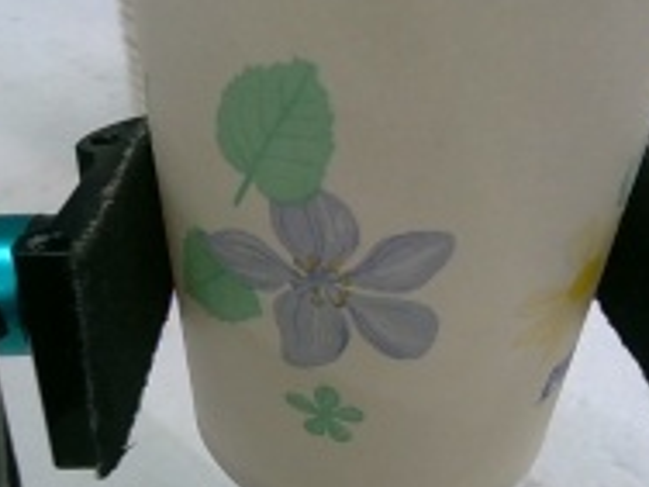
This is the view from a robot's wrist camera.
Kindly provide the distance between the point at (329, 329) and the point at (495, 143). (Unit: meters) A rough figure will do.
Roughly 0.03 meters in a straight line.
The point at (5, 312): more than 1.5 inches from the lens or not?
yep
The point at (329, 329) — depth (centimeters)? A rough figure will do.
I'd estimate 8 centimeters.
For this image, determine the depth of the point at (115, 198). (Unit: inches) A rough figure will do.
It's about 3 inches away.
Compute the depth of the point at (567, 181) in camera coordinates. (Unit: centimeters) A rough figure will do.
Maybe 8 centimeters.
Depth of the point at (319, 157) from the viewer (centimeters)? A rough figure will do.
Looks like 7 centimeters.
